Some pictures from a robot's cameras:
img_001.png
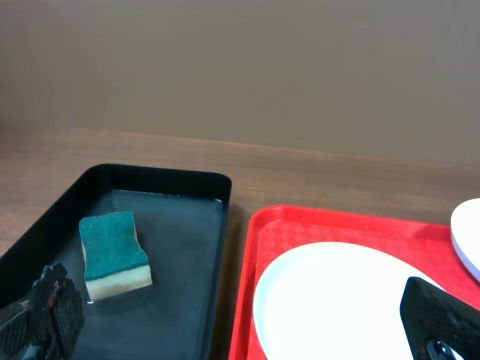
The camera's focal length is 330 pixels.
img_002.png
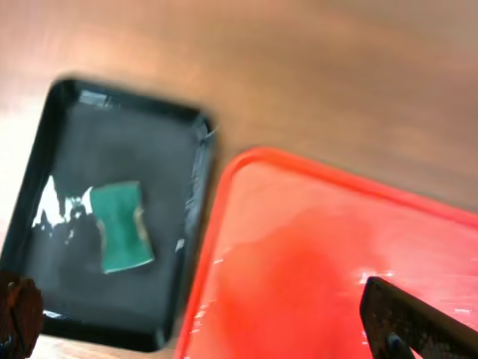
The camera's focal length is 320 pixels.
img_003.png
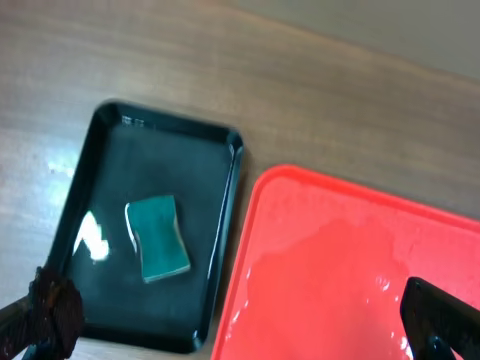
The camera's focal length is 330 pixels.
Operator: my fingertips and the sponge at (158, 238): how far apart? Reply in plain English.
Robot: roughly 29.2 centimeters
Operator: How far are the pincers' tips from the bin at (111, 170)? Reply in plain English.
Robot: I'd put it at 35.8 centimeters.
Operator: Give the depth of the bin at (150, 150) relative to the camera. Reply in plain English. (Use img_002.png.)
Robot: It's about 38.8 centimeters away.
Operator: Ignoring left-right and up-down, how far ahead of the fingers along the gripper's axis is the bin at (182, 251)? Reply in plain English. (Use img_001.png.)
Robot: That'd be 20.8 centimeters.
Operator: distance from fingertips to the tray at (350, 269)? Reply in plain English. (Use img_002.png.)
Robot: roughly 37.1 centimeters
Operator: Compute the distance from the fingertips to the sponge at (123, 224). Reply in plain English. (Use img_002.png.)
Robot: That's about 27.4 centimeters.
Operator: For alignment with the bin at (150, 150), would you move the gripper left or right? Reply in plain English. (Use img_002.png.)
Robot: Left.
